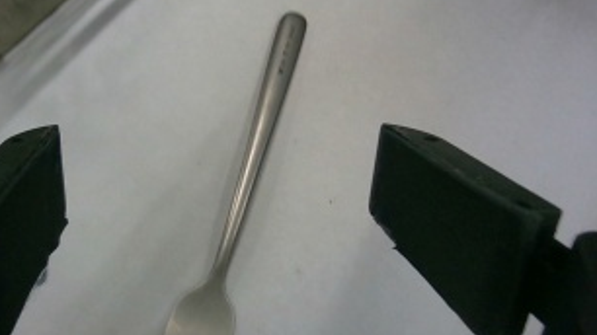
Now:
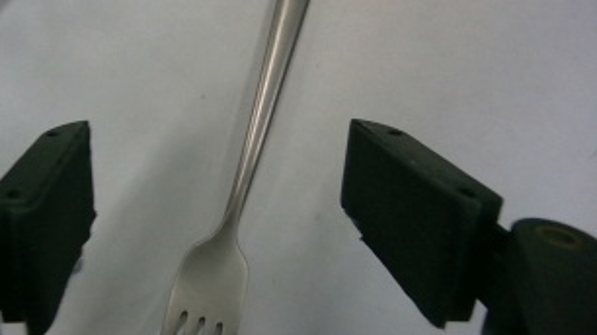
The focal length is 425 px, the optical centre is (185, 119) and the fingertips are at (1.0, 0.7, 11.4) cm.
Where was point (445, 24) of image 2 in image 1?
[402, 111]
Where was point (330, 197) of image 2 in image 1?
[310, 254]
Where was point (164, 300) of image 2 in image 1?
out of view
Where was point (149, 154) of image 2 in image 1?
[149, 209]
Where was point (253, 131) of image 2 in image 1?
[240, 192]
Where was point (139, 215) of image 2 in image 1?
[137, 261]
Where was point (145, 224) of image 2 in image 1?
[142, 270]
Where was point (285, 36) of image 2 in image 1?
[268, 115]
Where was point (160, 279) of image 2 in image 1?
[154, 323]
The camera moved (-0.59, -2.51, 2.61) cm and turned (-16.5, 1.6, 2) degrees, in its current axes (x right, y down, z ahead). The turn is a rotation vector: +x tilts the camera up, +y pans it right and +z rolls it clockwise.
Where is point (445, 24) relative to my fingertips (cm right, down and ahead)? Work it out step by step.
In image 1: (402, 111)
Lens distortion: small
With the camera's turn undone = (402, 111) rotated by (16.5, -1.6, -2) degrees = (395, -22)
Shift in x = 395 − 445 = -50 px
Pixels from centre = 395 − 185 = 210 px
Depth = (focal length × move right − pixels from centre × move ahead) / shift = (425 × (-0.59) − 210 × 2.61) / (-50) = (-250.75 − 548.1) / (-50) = -798.85 / (-50) = 16.0 cm
Right of the camera = (x − centre x) × depth / focal length = (445 − 185) × 16.0 / 425 = 9.8 cm
Down from the camera = (y − centre y) × depth / focal length = (24 − 119) × 16.0 / 425 = -3.6 cm
From the fingertips = (right, down, depth) − fingertips = (9.8, -3.6, 16.0) − (1.0, 0.7, 11.4) = (8.8, -4.3, 4.6) cm
Is that point where the fingertips would close? no
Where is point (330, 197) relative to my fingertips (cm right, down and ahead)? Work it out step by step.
In image 1: (310, 254)
Lens distortion: small
With the camera's turn undone = (310, 254) rotated by (16.5, -1.6, -2) degrees = (294, 123)
Shift in y = 123 − 197 = -74 px
Pixels from centre = 123 − 119 = 4 px
Depth = (focal length × move down − pixels from centre × move ahead) / shift = (425 × (-2.51) − 4 × 2.61) / (-74) = (-1066.75 − 10.44) / (-74) = -1077.19 / (-74) = 14.6 cm
Right of the camera = (x − centre x) × depth / focal length = (330 − 185) × 14.6 / 425 = 5.0 cm
Down from the camera = (y − centre y) × depth / focal length = (197 − 119) × 14.6 / 425 = 2.7 cm
From the fingertips = (right, down, depth) − fingertips = (5.0, 2.7, 14.6) − (1.0, 0.7, 11.4) = (4.0, 2.0, 3.2) cm
Is that point where the fingertips would close? no
